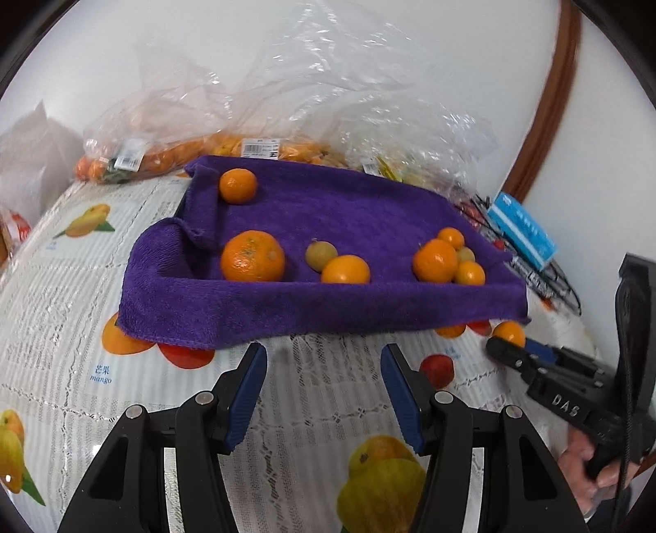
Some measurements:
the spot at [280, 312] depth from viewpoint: 0.14 m
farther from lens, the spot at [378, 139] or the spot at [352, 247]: the spot at [378, 139]
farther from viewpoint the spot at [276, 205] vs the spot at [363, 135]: the spot at [363, 135]
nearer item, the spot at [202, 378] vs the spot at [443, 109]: the spot at [202, 378]
